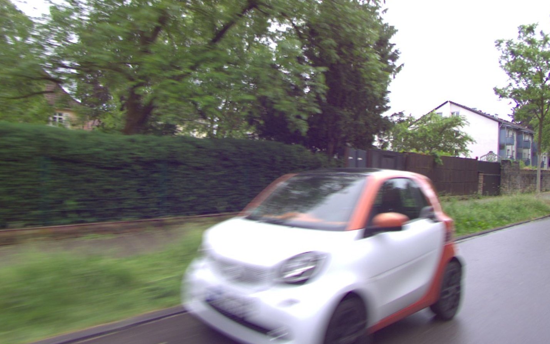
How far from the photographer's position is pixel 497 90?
62.6 ft

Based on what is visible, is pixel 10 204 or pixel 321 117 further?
pixel 321 117

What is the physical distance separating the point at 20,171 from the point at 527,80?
20.0 m

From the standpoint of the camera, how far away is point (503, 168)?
25.5 m

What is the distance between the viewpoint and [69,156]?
24.0ft

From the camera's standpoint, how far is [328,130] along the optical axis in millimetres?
14902

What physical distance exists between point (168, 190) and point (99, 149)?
6.18 feet

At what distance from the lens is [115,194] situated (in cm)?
805

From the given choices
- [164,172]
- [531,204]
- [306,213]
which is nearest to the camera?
[306,213]

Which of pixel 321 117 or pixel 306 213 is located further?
pixel 321 117

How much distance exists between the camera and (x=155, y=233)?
8.11 meters

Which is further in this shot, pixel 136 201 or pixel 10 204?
pixel 136 201

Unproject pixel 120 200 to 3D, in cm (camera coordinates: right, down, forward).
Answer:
(-337, 59, 809)

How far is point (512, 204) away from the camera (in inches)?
562

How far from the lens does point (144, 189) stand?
8.41 metres

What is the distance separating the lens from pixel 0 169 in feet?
21.4

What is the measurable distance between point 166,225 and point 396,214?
19.8ft

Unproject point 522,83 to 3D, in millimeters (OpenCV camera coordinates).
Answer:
(11223, -3863, 18318)

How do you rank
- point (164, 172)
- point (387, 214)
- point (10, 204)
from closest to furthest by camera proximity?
point (387, 214) → point (10, 204) → point (164, 172)

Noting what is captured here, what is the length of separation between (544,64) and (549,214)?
860 centimetres

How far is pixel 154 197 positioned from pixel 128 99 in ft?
12.0

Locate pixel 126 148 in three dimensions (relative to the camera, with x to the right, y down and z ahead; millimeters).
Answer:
(-3225, -478, 8062)

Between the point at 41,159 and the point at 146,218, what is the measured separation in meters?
2.45
